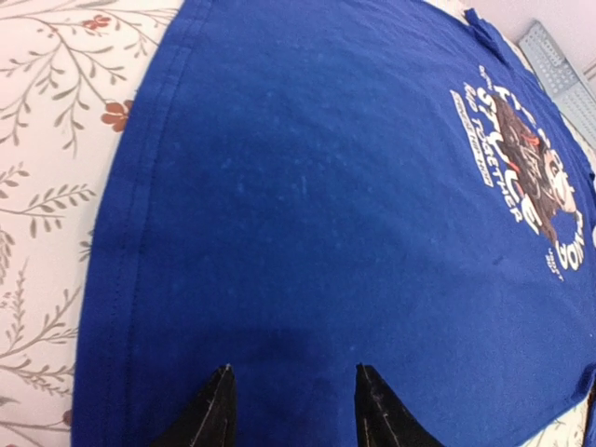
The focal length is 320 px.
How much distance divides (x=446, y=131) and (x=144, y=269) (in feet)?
0.678

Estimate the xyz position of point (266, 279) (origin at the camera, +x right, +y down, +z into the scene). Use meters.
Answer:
(-0.010, 0.022, 0.115)

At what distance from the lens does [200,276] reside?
10.6cm

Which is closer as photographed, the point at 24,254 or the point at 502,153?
the point at 24,254

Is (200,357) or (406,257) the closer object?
(200,357)

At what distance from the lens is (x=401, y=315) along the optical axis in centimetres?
13.1

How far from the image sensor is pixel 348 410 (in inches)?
4.16

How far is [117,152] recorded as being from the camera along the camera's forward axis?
11.0 centimetres

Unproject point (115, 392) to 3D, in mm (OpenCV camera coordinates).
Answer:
(-57, 55, 80)

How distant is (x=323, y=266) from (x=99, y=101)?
12.1 centimetres

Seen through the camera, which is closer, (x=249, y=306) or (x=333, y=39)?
(x=249, y=306)

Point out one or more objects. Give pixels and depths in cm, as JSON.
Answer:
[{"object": "shirt", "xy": [326, 232], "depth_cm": 13.2}]

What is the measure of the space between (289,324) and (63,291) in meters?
0.081

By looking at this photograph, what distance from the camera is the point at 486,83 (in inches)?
11.33

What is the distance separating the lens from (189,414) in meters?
0.064

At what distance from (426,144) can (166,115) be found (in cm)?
15.2

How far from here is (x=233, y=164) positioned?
0.128 meters

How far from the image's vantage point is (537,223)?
22.1cm
